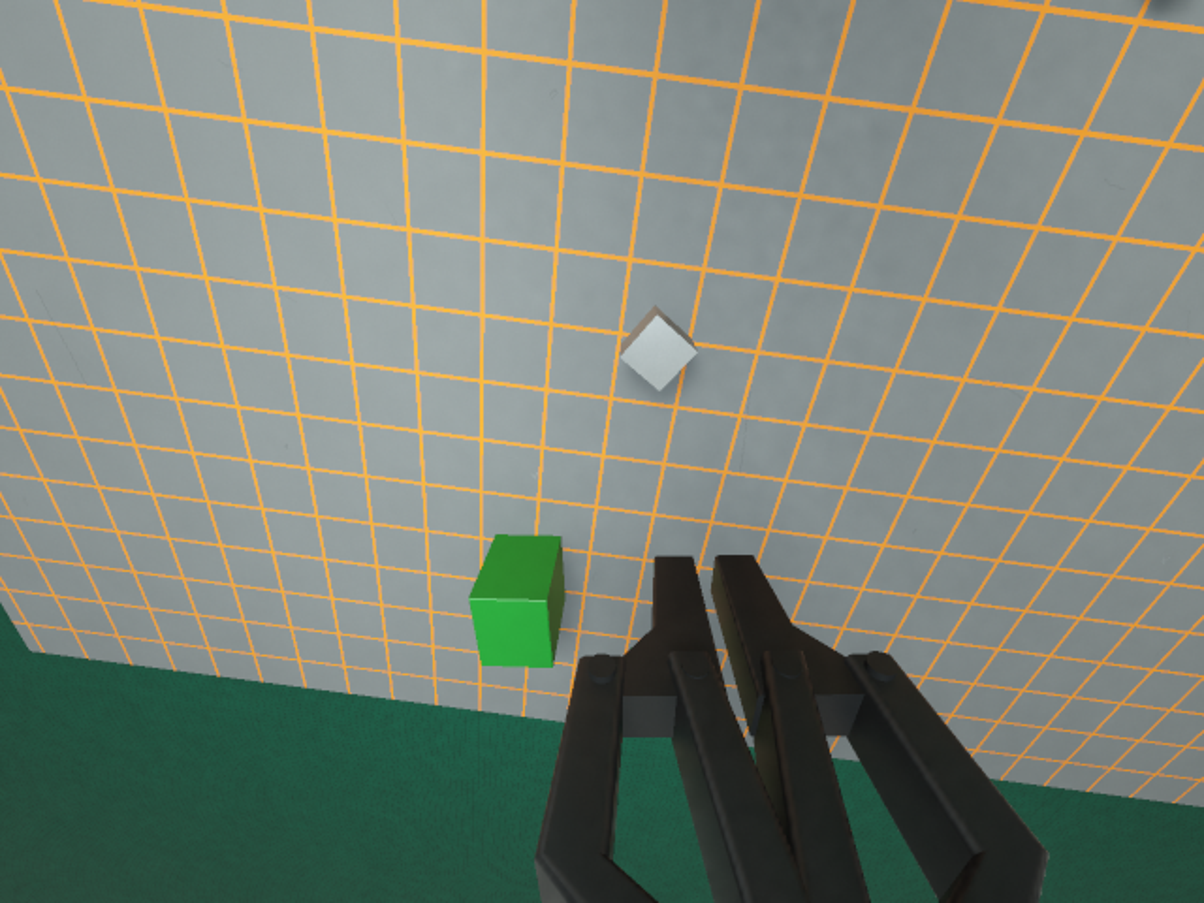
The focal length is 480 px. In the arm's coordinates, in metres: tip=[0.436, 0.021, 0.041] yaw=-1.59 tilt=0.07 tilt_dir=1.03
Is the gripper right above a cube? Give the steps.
Cube: pixel (657, 348)
Going straight down, the gripper lands at: (665, 381)
Offset right in the image: about -0.005 m
Offset up in the image: about 0.021 m
Image right, in the arm's axes = (cos(yaw), sin(yaw)) = (cos(-1.59), sin(-1.59)) = (-0.019, -1.000)
Image up, in the arm's axes = (-sin(yaw), cos(yaw)) = (1.000, -0.019)
Move = offset right * image right + offset up * image up = -0.005 * (-0.019, -1.000) + 0.021 * (1.000, -0.019) = (0.021, 0.005) m
New position = tip + move = (0.436, 0.021) + (0.021, 0.005) = (0.457, 0.026) m
Length of the move = sqrt(0.021^2 + 0.005^2) = 0.022 m
Lined up (within 0.02 m)? 0.022 >= 0.02, so no
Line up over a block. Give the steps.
Block: pixel (520, 601)
Going straight down, the gripper lands at: (665, 381)
Offset right in the image: about -0.068 m
Offset up in the image: about -0.093 m
Image right, in the arm's axes = (cos(yaw), sin(yaw)) = (cos(-1.59), sin(-1.59)) = (-0.019, -1.000)
Image up, in the arm's axes = (-sin(yaw), cos(yaw)) = (1.000, -0.019)
Move = offset right * image right + offset up * image up = -0.068 * (-0.019, -1.000) + (-0.093) * (1.000, -0.019) = (-0.092, 0.070) m
New position = tip + move = (0.436, 0.021) + (-0.092, 0.070) = (0.344, 0.091) m
Length of the move = sqrt((-0.092)^2 + 0.070^2) = 0.116 m
Lined up before moving (within 0.02 m)? 0.116 >= 0.02, so no
